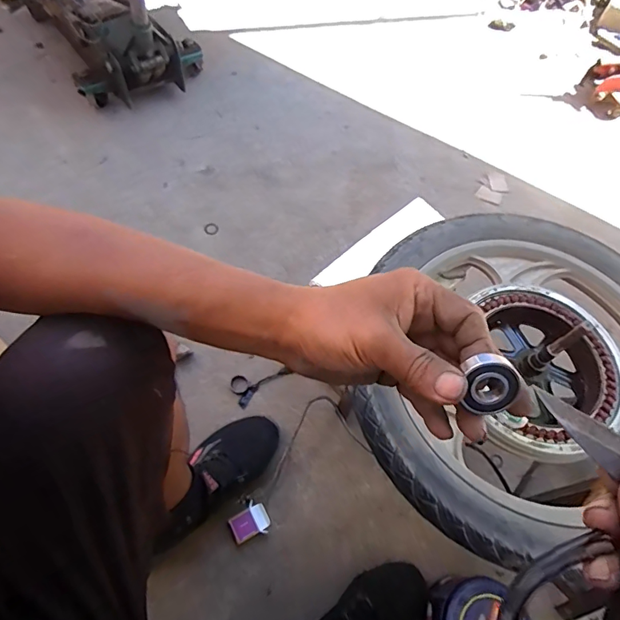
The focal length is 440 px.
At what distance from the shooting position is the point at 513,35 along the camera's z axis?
4.520 ft

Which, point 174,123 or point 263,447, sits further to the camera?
point 174,123

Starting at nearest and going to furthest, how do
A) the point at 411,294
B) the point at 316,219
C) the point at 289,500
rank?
the point at 411,294
the point at 289,500
the point at 316,219

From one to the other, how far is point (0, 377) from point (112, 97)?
39.68 inches

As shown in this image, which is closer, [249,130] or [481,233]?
[481,233]

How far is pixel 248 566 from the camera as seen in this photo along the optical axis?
65.9cm

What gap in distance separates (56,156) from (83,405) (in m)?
0.900

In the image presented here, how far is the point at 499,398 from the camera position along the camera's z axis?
0.243 m

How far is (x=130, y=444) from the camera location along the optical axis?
0.323m

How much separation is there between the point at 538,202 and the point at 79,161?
3.525 ft

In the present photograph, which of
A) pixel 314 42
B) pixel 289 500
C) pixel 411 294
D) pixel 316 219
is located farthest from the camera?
pixel 314 42

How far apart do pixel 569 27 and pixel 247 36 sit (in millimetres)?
1042

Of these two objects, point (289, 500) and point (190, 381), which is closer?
point (289, 500)

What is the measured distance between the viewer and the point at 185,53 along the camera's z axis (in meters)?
1.069

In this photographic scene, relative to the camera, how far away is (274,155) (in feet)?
3.444

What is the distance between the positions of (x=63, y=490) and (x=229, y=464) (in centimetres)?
38.2

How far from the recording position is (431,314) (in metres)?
0.264

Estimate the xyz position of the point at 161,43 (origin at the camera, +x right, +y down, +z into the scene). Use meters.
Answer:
(-0.335, -0.600, 0.982)

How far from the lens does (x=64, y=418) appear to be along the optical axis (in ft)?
0.976

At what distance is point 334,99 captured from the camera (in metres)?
1.145

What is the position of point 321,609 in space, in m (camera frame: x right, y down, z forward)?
(0.017, 0.438, 0.637)

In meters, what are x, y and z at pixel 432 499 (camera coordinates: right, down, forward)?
(0.124, 0.191, 0.441)

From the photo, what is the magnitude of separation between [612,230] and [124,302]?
1137mm
